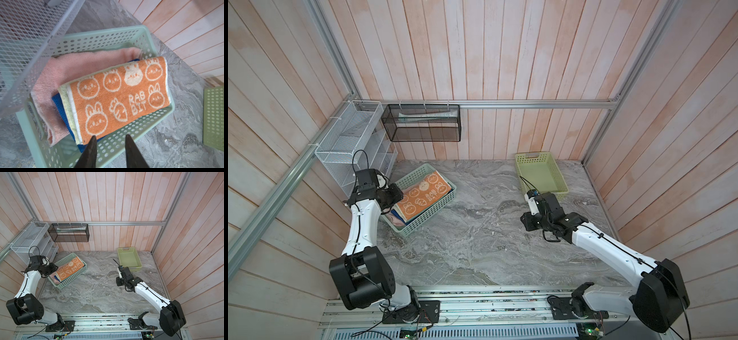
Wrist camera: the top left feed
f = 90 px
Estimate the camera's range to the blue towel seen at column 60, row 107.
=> 19.7 cm.
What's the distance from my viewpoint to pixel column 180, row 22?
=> 35.5 cm.
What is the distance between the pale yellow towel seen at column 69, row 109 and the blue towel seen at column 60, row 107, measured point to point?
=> 2.4 cm.
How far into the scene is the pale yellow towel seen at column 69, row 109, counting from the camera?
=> 18.8 cm.
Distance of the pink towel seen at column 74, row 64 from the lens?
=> 23.9 cm.
